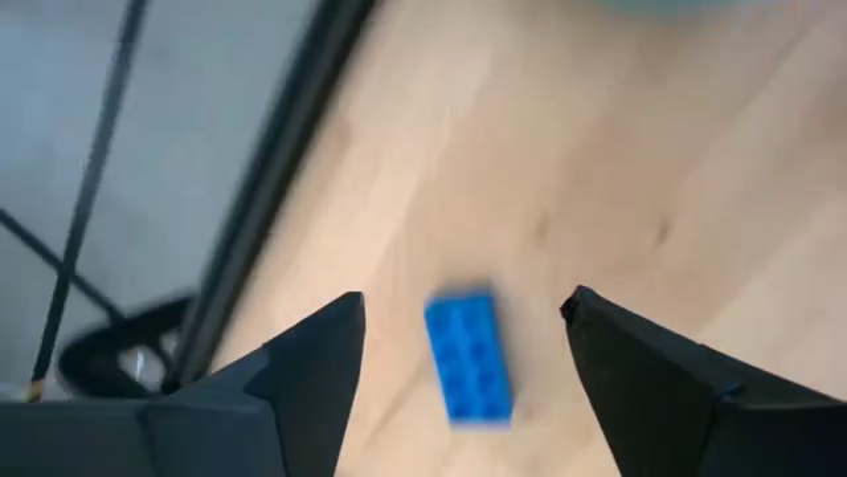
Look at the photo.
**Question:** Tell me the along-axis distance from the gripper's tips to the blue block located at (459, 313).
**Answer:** Approximately 90 mm.

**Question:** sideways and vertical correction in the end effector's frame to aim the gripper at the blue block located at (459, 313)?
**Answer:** Right: 6 mm, then down: 49 mm.

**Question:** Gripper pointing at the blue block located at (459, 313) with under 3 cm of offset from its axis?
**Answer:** No.

